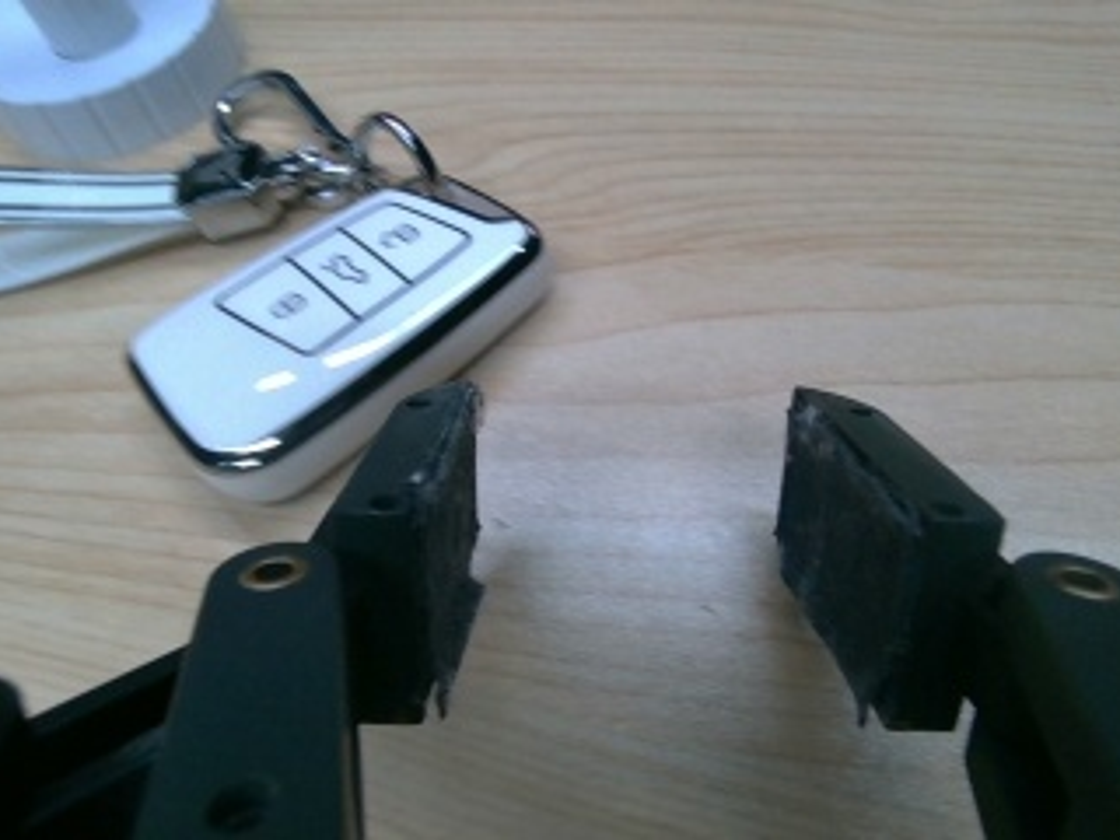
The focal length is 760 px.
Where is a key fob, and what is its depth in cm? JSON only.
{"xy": [278, 362], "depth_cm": 11.8}
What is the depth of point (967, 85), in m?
0.163
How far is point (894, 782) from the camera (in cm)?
9.6
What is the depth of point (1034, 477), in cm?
11.6
